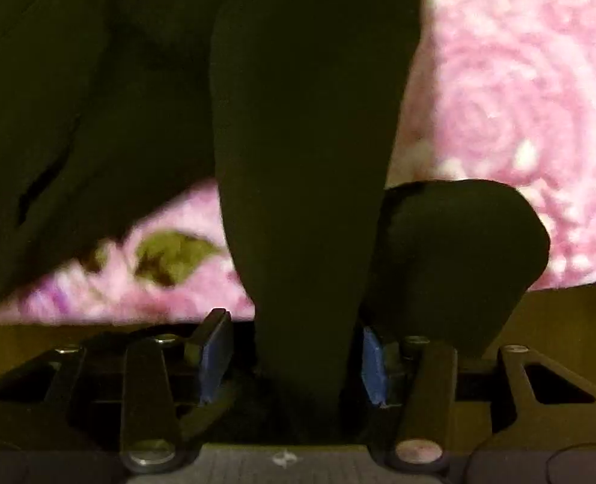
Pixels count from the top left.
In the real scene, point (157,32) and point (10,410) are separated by 28.9 cm, point to point.
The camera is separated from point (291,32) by 24.3 cm.
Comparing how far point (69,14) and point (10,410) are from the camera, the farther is point (69,14).
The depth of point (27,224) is 34.8 cm.
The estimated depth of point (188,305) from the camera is 32.1 cm.
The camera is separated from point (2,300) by 38.5 cm.
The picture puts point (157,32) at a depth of 28.4 cm.
